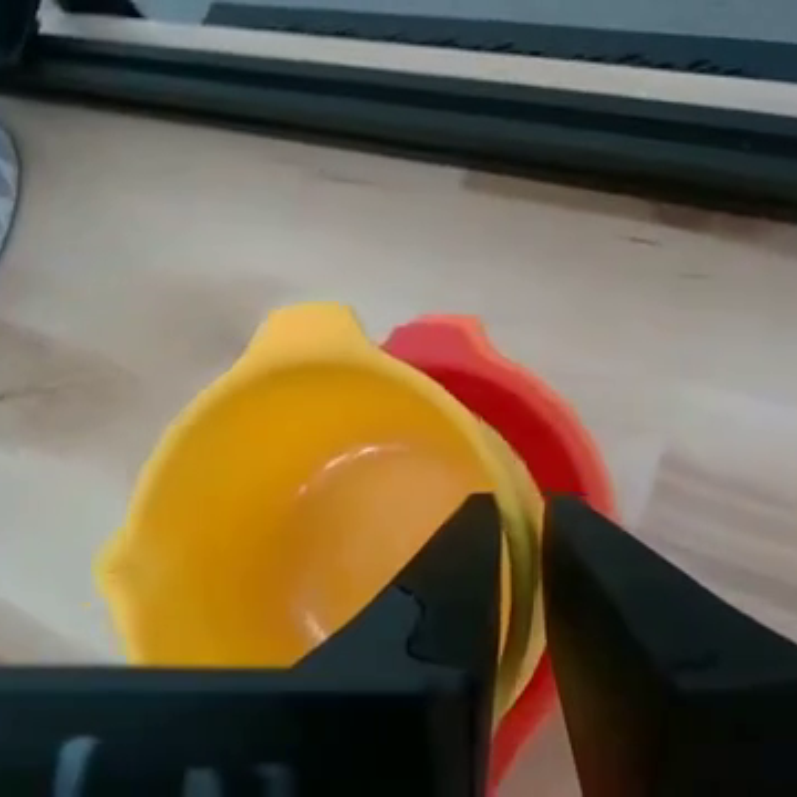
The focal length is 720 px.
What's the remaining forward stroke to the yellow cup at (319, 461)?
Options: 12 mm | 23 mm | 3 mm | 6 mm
23 mm

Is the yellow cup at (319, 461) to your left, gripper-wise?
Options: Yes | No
Yes

